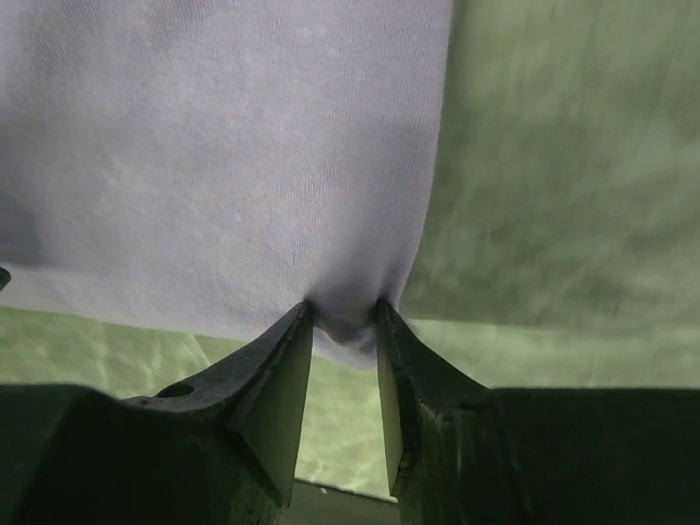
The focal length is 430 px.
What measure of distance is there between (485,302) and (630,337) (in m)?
0.047

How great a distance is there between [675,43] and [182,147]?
0.118 metres

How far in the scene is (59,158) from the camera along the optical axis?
5.24 inches

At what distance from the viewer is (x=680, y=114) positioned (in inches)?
3.54

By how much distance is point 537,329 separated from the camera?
0.142 m

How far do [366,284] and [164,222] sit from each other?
7.1cm

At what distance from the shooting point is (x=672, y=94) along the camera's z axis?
0.289 feet

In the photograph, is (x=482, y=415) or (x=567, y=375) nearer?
(x=482, y=415)

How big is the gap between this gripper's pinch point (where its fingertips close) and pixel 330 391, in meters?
0.063

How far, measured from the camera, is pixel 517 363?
0.155 meters

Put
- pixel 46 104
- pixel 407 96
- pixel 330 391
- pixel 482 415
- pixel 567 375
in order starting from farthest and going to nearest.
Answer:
1. pixel 330 391
2. pixel 567 375
3. pixel 46 104
4. pixel 407 96
5. pixel 482 415

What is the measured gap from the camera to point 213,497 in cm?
6.3

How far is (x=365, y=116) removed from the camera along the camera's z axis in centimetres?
10.2

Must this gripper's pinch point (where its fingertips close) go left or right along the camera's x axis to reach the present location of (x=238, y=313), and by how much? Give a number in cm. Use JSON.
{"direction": "left", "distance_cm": 4.1}

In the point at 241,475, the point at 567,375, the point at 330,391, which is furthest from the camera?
the point at 330,391

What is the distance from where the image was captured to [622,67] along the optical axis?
87 mm

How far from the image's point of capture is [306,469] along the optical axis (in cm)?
26.8

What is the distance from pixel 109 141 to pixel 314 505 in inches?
10.92

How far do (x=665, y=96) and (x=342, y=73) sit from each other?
0.225ft

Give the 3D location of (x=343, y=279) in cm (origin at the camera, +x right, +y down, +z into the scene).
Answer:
(-0.5, 0.6, 13.8)

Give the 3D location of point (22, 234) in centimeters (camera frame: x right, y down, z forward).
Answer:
(-12.8, -1.0, 16.2)

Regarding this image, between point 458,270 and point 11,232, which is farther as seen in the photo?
point 11,232

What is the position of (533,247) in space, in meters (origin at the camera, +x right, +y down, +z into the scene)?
(0.049, -0.004, 0.121)

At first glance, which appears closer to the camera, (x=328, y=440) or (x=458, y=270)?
(x=458, y=270)

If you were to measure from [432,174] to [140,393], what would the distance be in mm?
223

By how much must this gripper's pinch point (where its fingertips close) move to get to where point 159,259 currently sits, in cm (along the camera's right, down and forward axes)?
(-6.8, -1.9, 0.7)

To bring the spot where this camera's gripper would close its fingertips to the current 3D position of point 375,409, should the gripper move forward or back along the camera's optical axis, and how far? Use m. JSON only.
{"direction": "forward", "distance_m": 0.050}
